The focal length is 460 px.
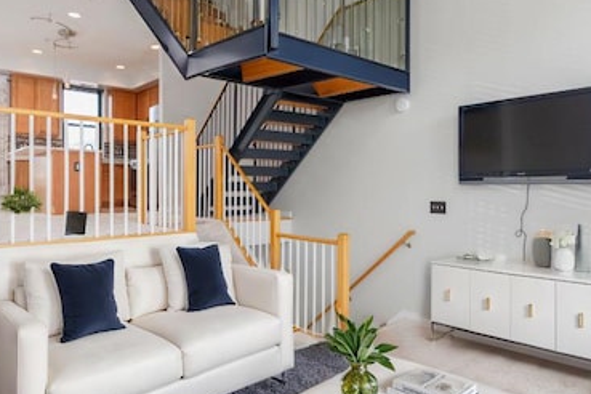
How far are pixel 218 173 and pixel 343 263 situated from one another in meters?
1.89

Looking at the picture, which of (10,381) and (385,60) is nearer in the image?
(10,381)

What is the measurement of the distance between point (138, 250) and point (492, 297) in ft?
8.43

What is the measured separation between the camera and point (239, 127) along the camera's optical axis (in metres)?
5.54

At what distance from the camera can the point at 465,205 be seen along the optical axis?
4064mm

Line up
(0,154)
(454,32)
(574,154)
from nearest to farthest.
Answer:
1. (574,154)
2. (454,32)
3. (0,154)

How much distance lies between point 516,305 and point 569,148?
1.19 metres

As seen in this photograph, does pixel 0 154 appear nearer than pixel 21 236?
No

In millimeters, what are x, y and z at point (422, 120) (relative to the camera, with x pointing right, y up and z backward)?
(1182, 720, -4369)

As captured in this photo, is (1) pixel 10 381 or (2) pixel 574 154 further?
(2) pixel 574 154

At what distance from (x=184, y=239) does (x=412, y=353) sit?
1953 millimetres

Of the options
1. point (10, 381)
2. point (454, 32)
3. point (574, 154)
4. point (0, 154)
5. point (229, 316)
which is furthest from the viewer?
point (0, 154)

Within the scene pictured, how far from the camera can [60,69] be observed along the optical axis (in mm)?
7752

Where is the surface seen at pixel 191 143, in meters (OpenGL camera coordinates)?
(-0.84, 0.43, -3.61)

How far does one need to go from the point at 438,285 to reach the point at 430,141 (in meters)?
1.35

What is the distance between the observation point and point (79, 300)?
234cm

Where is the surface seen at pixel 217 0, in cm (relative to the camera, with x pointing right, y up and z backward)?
(-75, 186, -425)

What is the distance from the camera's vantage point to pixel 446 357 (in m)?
3.50

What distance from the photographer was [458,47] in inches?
161

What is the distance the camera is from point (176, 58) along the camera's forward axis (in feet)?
14.5

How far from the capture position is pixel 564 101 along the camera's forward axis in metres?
3.43

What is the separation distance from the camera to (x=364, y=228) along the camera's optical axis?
4.88 metres

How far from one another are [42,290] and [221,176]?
259 centimetres
